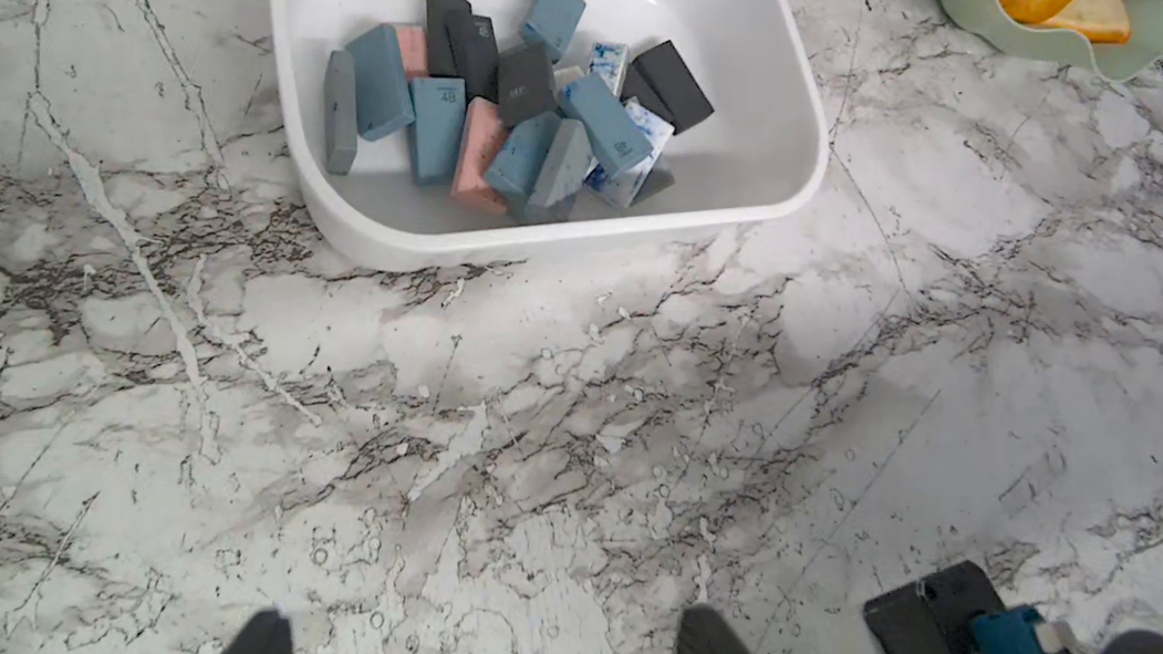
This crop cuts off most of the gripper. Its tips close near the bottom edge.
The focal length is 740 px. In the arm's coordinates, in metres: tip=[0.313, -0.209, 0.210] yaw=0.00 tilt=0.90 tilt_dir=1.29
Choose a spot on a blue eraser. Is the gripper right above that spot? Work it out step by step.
Blue eraser: pixel (378, 64)
Going straight down, the gripper lands at: (292, 579)
Gap right in the image ≈ 0.018 m
Gap up in the image ≈ 0.193 m
Image right, in the arm's axes = (cos(yaw), sin(yaw)) = (cos(0.00), sin(0.00)) = (1.000, 0.000)
Image up, in the arm's axes = (-sin(yaw), cos(yaw)) = (0.000, 1.000)
Move = gap right × image right + gap up × image up = 0.018 × (1.000, 0.000) + 0.193 × (0.000, 1.000) = (0.018, 0.193) m
Goal = tip + move = (0.313, -0.209) + (0.018, 0.193) = (0.331, -0.016) m
Length of the move = √(0.018² + 0.193²) = 0.194 m
Lined up (within 0.02 m)? 0.194 ≥ 0.02, so no
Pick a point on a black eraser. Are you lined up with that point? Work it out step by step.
Black eraser: pixel (660, 64)
Going straight down, the gripper lands at: (292, 579)
Gap right in the image ≈ 0.167 m
Gap up in the image ≈ 0.227 m
Image right, in the arm's axes = (cos(yaw), sin(yaw)) = (cos(0.00), sin(0.00)) = (1.000, 0.000)
Image up, in the arm's axes = (-sin(yaw), cos(yaw)) = (0.000, 1.000)
Move = gap right × image right + gap up × image up = 0.167 × (1.000, 0.000) + 0.227 × (0.000, 1.000) = (0.167, 0.227) m
Goal = tip + move = (0.313, -0.209) + (0.167, 0.227) = (0.480, 0.018) m
Length of the move = √(0.167² + 0.227²) = 0.282 m
Lined up (within 0.02 m)? 0.282 ≥ 0.02, so no
